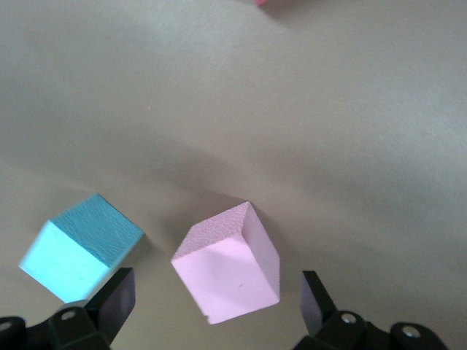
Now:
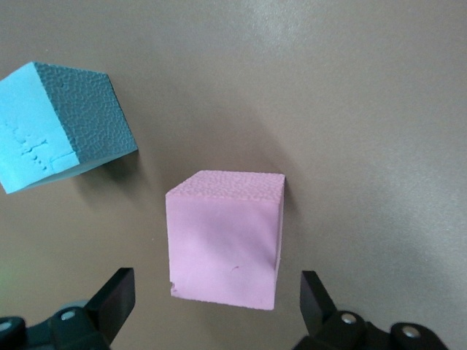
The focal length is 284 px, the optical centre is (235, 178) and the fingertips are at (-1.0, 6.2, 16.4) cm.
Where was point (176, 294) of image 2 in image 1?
[213, 322]
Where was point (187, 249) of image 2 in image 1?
[204, 289]
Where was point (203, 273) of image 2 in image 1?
[221, 299]
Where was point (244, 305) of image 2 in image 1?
[258, 308]
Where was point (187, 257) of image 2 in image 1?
[207, 294]
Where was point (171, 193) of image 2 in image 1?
[174, 259]
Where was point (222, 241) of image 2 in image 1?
[222, 273]
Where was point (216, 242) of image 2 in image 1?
[219, 276]
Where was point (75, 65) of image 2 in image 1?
[74, 202]
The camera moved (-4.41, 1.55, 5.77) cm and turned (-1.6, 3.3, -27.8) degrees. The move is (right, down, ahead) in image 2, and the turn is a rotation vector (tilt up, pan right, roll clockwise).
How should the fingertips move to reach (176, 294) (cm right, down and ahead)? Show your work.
Same point in image 1: (213, 322)
Lens distortion: small
Corrected for the turn = (213, 322) rotated by (1.6, -3.3, 27.8) degrees = (135, 284)
Parallax in x = 135 - 176 = -41 px
Pixels from centre = 135 - 235 = -100 px
Depth = (focal length * move right - pixels from centre * move ahead) / parallax = (284 * (-4.41) - (-100) * 5.77) / (-41) = (-1252.44 - (-577)) / (-41) = -675.44 / (-41) = 16.5 cm
Right of the camera = (x - centre x) * depth / focal length = (176 - 235) * 16.5 / 284 = -3.4 cm
Down from the camera = (y - centre y) * depth / focal length = (294 - 178) * 16.5 / 284 = 6.7 cm
From the fingertips = (right, down, depth) - fingertips = (-3.4, 6.7, 16.5) - (-1.0, 6.2, 16.4) = (-2.4, 0.5, 0.1) cm
Between the fingers? maybe
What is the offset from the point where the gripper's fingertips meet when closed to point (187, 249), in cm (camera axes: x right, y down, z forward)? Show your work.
Same point in image 1: (204, 289)
Lens distortion: small
Corrected for the turn = (204, 289) rotated by (1.6, -3.3, 27.8) degrees = (142, 250)
Parallax in x = 142 - 187 = -45 px
Pixels from centre = 142 - 235 = -93 px
Depth = (focal length * move right - pixels from centre * move ahead) / parallax = (284 * (-4.41) - (-93) * 5.77) / (-45) = (-1252.44 - (-536.61)) / (-45) = -715.83 / (-45) = 15.9 cm
Right of the camera = (x - centre x) * depth / focal length = (187 - 235) * 15.9 / 284 = -2.7 cm
Down from the camera = (y - centre y) * depth / focal length = (249 - 178) * 15.9 / 284 = 4.0 cm
From the fingertips = (right, down, depth) - fingertips = (-2.7, 4.0, 15.9) - (-1.0, 6.2, 16.4) = (-1.7, -2.2, -0.5) cm
Between the fingers? no
